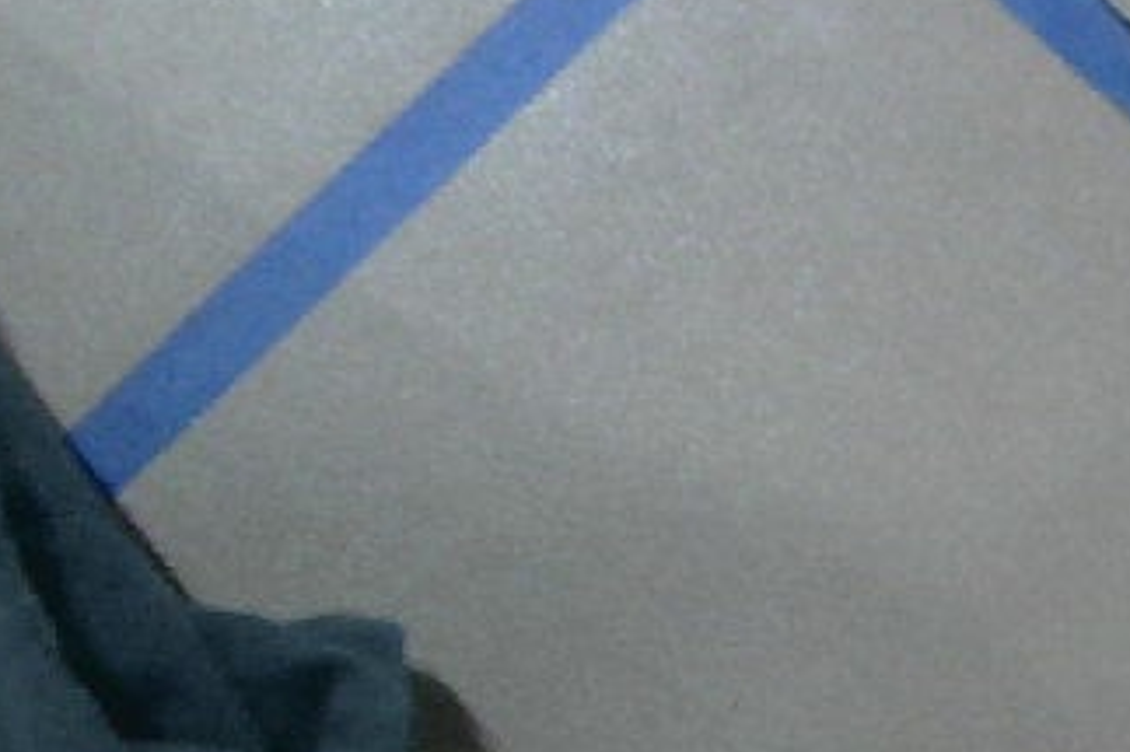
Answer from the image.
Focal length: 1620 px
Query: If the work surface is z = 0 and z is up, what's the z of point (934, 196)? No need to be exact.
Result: 0 cm
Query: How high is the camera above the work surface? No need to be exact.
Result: 17 cm
